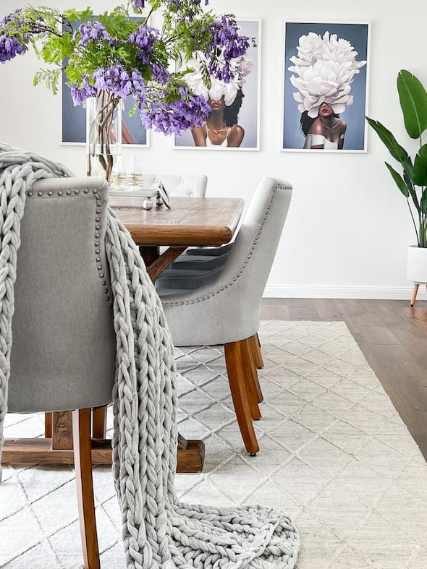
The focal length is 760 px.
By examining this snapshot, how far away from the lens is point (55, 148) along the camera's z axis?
5.49 meters

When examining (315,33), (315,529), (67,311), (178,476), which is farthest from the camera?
(315,33)

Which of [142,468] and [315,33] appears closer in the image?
[142,468]

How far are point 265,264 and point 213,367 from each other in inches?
45.6

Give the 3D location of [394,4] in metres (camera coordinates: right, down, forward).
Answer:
(1.28, -1.98, 5.17)

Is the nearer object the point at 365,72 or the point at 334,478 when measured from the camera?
the point at 334,478

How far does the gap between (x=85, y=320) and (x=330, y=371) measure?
80.7 inches

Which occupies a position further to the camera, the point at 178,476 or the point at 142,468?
the point at 178,476

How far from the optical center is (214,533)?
6.06 feet

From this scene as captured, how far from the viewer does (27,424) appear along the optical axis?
2.90 meters

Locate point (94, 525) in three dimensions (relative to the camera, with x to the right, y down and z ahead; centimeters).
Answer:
(-26, 54, 180)

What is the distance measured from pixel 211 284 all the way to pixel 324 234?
3.11 m

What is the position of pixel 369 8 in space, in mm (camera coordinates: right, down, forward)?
(1095, -1947, 5178)

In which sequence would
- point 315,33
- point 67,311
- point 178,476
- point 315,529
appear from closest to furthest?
point 67,311
point 315,529
point 178,476
point 315,33

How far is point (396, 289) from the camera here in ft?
18.0

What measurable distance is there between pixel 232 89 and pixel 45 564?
13.2 feet

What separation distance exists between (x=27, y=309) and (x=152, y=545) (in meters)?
0.58

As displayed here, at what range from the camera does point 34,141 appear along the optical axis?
5503 mm

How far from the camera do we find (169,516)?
179cm

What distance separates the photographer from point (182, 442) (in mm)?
2424

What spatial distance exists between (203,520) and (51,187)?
35.5 inches

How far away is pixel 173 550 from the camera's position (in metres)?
1.74

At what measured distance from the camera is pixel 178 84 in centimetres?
255
